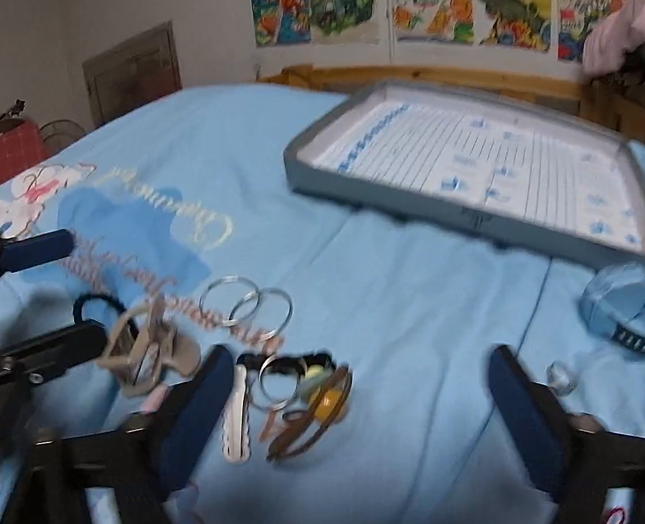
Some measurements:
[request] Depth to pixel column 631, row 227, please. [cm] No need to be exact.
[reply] 25 centimeters
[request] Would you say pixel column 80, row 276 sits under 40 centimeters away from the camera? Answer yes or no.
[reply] yes
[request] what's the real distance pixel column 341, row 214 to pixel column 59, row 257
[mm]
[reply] 232 millimeters
